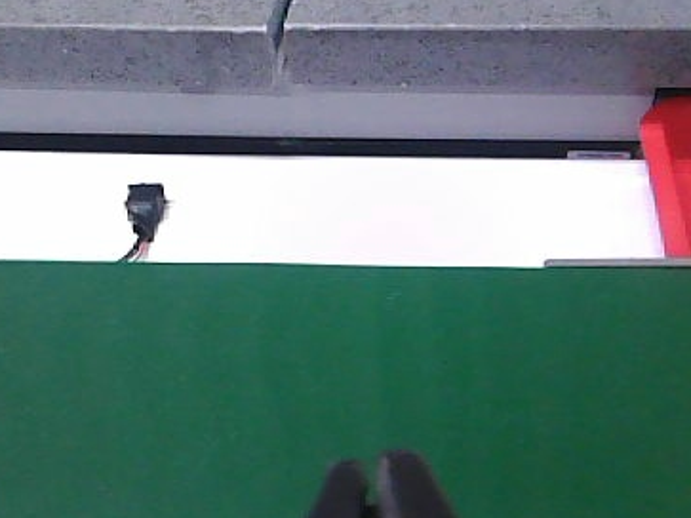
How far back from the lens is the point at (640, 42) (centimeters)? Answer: 51.8 cm
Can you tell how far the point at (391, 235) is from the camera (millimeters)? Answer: 547 mm
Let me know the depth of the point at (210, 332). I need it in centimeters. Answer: 40.1 cm
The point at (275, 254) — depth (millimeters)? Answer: 541 mm
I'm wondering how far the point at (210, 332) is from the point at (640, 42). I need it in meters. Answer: 0.292 m
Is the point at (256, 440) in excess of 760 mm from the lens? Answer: No
